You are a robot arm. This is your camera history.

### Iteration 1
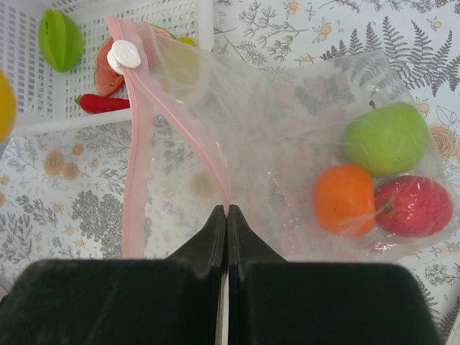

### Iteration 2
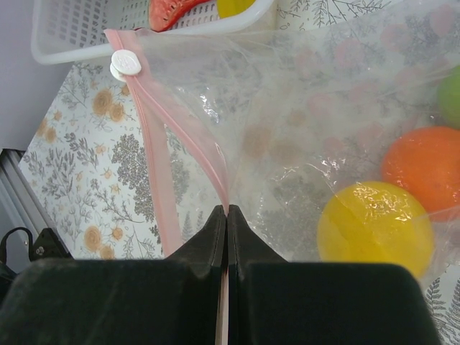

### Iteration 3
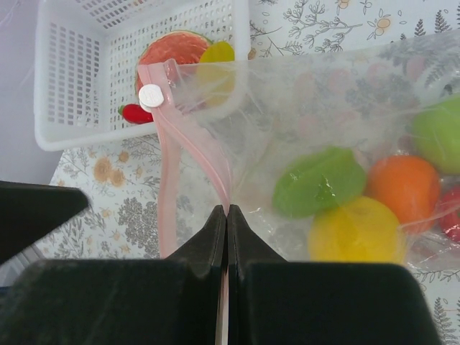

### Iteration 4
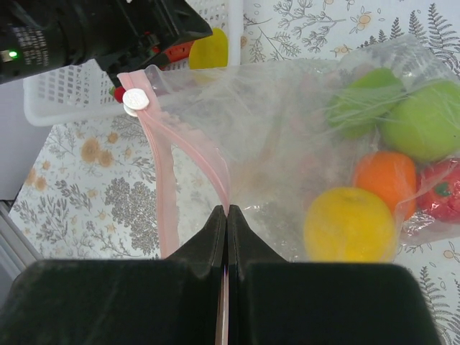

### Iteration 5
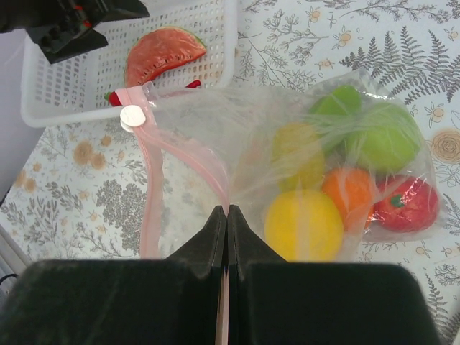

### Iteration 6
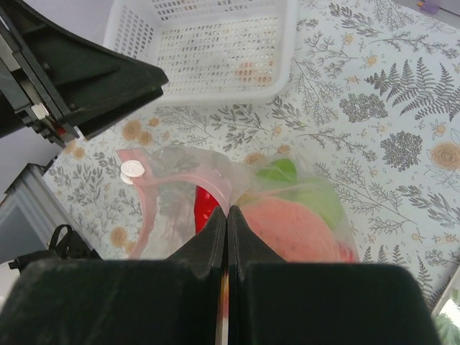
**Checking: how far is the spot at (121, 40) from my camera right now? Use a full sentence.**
Along the camera's viewing axis, the spot at (121, 40) is 53.9 centimetres out.

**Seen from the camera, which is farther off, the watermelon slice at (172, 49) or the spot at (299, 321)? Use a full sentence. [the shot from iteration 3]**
Between the watermelon slice at (172, 49) and the spot at (299, 321), the more distant from the lens is the watermelon slice at (172, 49).

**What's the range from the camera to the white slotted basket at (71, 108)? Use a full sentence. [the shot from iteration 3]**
From the lens, the white slotted basket at (71, 108) is about 45.8 centimetres away.

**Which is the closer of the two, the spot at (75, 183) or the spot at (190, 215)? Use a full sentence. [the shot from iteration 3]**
Comparing how far the spot at (75, 183) and the spot at (190, 215) are from the camera, the nearer is the spot at (190, 215).

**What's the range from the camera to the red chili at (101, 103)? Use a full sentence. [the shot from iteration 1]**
The red chili at (101, 103) is at a depth of 41.6 centimetres.

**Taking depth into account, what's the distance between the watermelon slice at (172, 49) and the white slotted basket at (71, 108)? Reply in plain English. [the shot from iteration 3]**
Straight-line distance, the watermelon slice at (172, 49) to the white slotted basket at (71, 108): 20.1 centimetres.

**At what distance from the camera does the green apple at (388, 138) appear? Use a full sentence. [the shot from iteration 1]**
The camera depth at the green apple at (388, 138) is 28.3 centimetres.

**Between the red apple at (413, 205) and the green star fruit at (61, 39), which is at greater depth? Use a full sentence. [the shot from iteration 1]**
Out of the red apple at (413, 205) and the green star fruit at (61, 39), the one further from the camera is the green star fruit.

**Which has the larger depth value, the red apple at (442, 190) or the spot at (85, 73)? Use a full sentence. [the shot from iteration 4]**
Ranking the red apple at (442, 190) and the spot at (85, 73) by depth, the farther comes out as the spot at (85, 73).

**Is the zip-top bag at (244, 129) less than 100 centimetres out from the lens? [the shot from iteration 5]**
Yes

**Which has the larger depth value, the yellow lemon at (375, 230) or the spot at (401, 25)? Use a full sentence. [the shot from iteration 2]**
Of the yellow lemon at (375, 230) and the spot at (401, 25), the one with the larger depth is the spot at (401, 25).

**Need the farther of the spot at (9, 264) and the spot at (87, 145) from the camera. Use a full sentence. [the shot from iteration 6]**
Of the two, the spot at (9, 264) and the spot at (87, 145), the farther is the spot at (87, 145).

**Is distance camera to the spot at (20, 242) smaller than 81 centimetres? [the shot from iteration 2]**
Yes

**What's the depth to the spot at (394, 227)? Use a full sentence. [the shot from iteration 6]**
The spot at (394, 227) appears at a camera distance of 41.2 centimetres.

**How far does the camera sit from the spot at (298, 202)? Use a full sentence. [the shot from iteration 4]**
Along the camera's viewing axis, the spot at (298, 202) is 35.5 centimetres out.

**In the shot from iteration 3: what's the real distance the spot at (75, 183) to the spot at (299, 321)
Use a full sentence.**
Going straight from the spot at (75, 183) to the spot at (299, 321) covers 58.8 centimetres.

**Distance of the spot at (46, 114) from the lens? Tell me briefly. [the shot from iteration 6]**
The camera depth at the spot at (46, 114) is 17.5 centimetres.

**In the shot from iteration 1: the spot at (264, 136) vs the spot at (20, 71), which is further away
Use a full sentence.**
Seen from the camera, of the spot at (264, 136) and the spot at (20, 71) the further one is the spot at (20, 71).

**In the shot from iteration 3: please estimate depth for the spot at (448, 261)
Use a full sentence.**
The z-distance from the camera to the spot at (448, 261) is 27.9 centimetres.

